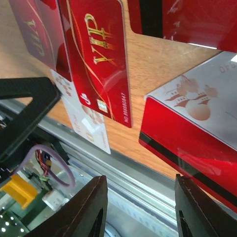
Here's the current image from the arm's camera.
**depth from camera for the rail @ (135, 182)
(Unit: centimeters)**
It's about 20.6 cm away.

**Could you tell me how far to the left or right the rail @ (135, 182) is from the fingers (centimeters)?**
0.5 cm to the left, approximately.

